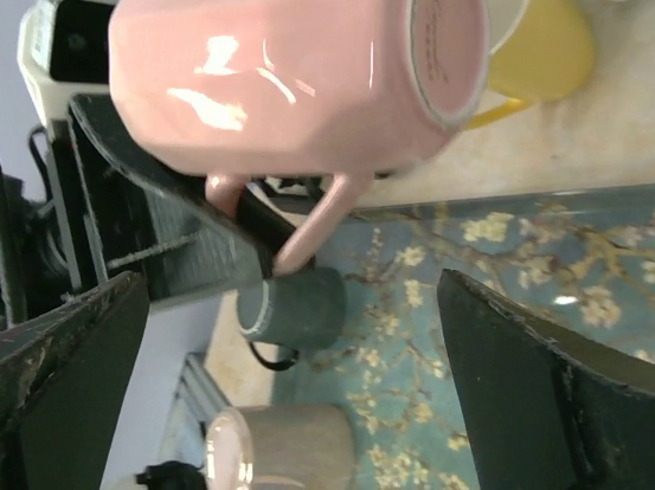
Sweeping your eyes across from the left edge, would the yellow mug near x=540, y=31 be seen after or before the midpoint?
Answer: After.
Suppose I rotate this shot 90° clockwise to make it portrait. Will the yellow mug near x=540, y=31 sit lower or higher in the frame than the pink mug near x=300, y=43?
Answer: Lower.
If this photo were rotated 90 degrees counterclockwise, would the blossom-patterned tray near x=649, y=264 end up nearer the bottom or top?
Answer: Top.
